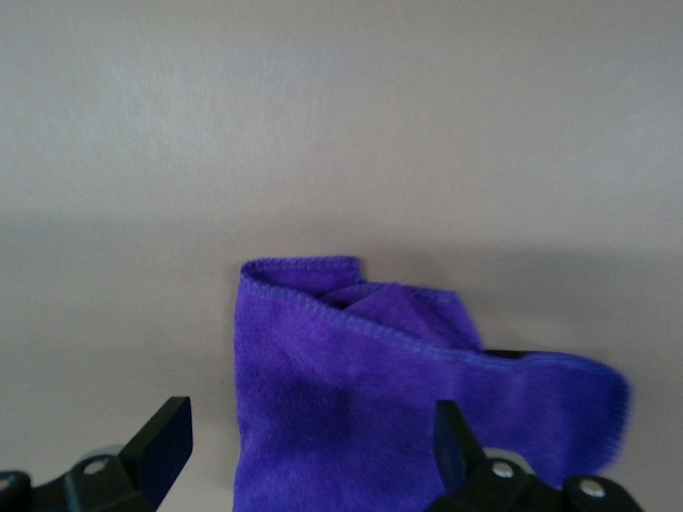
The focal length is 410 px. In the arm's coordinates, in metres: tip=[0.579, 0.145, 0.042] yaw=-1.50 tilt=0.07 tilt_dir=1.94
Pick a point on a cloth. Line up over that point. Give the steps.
Cloth: pixel (347, 360)
Going straight down, the gripper lands at: (322, 384)
Gap right in the picture ≈ 0.012 m
Gap up in the picture ≈ 0.012 m
Picture right, in the arm's axes = (cos(yaw), sin(yaw)) = (cos(-1.50), sin(-1.50)) = (0.071, -0.997)
Picture up, in the arm's axes = (-sin(yaw), cos(yaw)) = (0.997, 0.071)
Move = gap right · picture right + gap up · picture up = 0.012 · (0.071, -0.997) + 0.012 · (0.997, 0.071) = (0.013, -0.011) m
Goal = tip + move = (0.579, 0.145) + (0.013, -0.011) = (0.592, 0.134) m
Distance to move = √(0.013² + (-0.011)²) = 0.017 m
Lined up already (within 0.02 m)? 0.017 < 0.02, so yes
